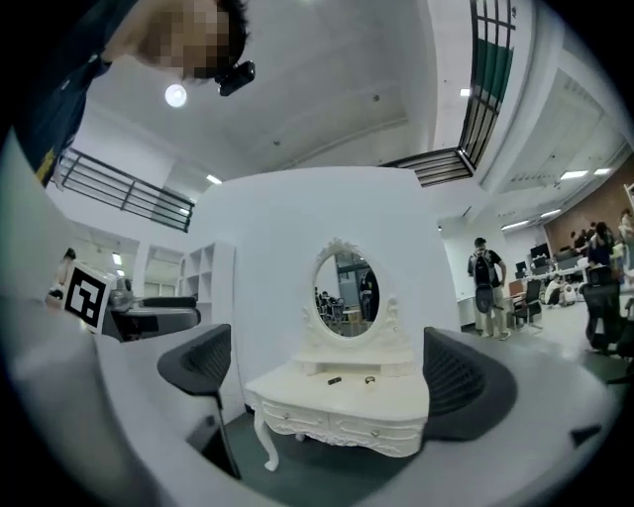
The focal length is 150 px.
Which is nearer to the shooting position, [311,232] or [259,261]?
[311,232]

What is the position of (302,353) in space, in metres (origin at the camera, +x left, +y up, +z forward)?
(0.124, -0.695, 0.943)

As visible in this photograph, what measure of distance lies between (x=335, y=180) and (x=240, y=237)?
1.309 m

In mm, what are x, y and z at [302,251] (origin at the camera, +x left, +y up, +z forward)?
(145, 31, 1232)

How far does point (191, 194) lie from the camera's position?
3.636m

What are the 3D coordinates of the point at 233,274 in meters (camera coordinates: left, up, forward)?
(1.038, -0.240, 1.635)

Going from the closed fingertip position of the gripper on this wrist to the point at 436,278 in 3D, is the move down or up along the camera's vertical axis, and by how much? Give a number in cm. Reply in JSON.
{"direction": "down", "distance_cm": 9.1}

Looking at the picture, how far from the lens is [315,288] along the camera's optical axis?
1117mm

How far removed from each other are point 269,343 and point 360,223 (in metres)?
1.282

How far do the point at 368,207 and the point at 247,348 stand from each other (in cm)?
175.0

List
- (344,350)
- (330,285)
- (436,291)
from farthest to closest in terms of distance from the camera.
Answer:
1. (330,285)
2. (344,350)
3. (436,291)

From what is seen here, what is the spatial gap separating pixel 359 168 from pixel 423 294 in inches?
43.82

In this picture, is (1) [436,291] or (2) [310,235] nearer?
(1) [436,291]

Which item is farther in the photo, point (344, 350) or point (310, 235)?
point (310, 235)

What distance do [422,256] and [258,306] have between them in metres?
1.431

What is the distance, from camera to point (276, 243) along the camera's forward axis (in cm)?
139.7

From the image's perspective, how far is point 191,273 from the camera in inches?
67.47

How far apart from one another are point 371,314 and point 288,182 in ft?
4.978

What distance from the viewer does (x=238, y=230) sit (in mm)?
1794

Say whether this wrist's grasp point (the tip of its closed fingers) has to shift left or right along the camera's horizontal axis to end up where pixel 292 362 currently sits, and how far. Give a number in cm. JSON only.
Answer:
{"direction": "left", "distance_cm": 18.6}

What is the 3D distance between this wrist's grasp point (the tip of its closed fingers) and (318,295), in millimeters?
1030

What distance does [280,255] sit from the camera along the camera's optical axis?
4.384 ft

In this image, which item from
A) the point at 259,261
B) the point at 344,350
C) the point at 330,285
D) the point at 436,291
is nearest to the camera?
the point at 436,291

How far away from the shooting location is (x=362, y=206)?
108.1 centimetres

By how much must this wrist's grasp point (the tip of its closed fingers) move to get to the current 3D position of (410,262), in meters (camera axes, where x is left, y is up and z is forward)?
(-0.567, 0.003, 0.738)

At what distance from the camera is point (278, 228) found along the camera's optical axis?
1.430 m

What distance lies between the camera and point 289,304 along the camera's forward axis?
1184mm
